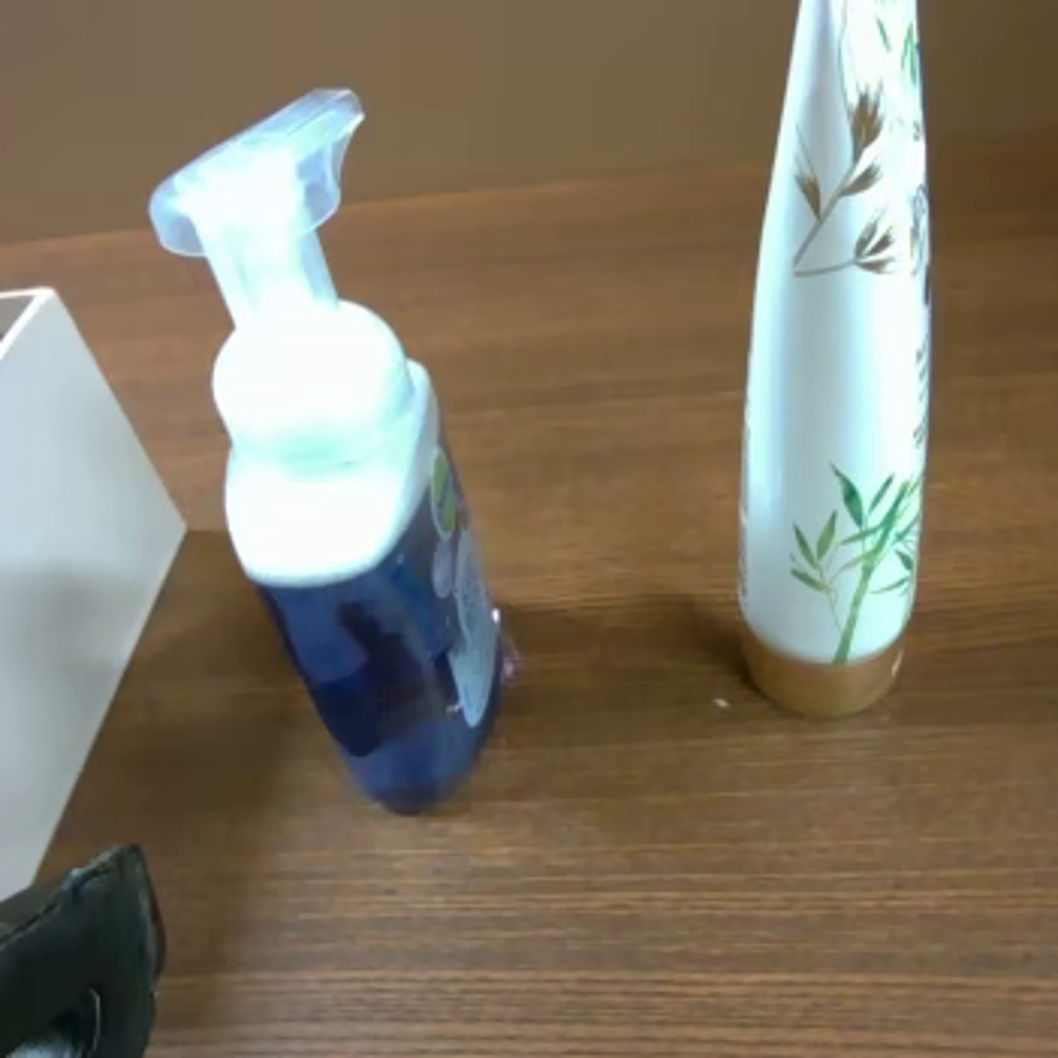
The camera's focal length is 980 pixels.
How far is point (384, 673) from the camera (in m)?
0.234
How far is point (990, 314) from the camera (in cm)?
43.5
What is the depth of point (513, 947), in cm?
24.3
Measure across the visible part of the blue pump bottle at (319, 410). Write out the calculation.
Actual size: about 17.3 cm
Edges: (243, 135), (429, 805)
Apparent size = sqrt((429 - 243)^2 + (805 - 135)^2) = 695 px
